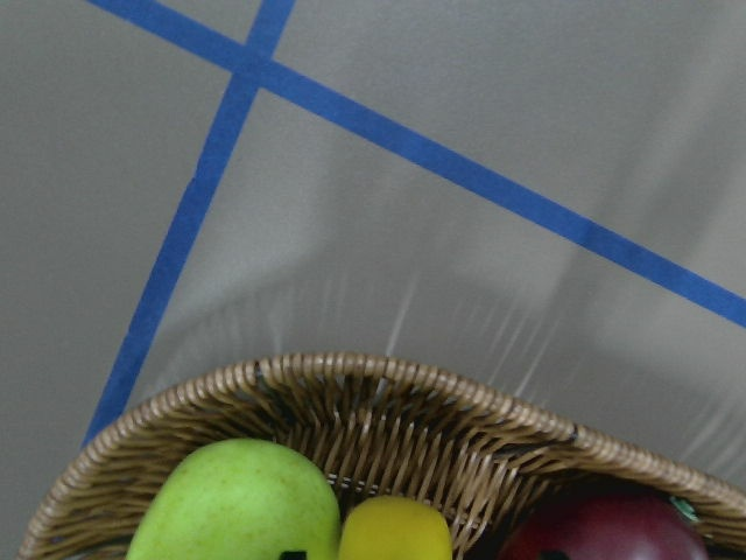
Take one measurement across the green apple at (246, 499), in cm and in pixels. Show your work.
Actual size ≈ 5.8 cm
Edges: (154, 499), (335, 499)
Size in the image = 335 - 154 = 181 px
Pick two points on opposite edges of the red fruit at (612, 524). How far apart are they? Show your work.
Actual size ≈ 5.5 cm
Edges: (522, 524), (689, 524)
Size in the image = 689 - 522 = 167 px
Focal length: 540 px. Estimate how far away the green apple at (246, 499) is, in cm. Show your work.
Distance = focal length · actual size / size in the image = 540 · 5.8 / 181 = 17.3 cm
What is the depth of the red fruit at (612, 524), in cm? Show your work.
Distance = focal length · actual size / size in the image = 540 · 5.5 / 167 = 17.8 cm
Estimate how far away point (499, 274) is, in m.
0.204
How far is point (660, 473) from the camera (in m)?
0.175
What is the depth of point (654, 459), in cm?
17.5
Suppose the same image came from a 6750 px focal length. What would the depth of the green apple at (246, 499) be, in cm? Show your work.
Distance = focal length · actual size / size in the image = 6750 · 5.8 / 181 = 216.3 cm
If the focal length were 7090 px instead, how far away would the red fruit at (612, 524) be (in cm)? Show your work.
Distance = focal length · actual size / size in the image = 7090 · 5.5 / 167 = 233.5 cm
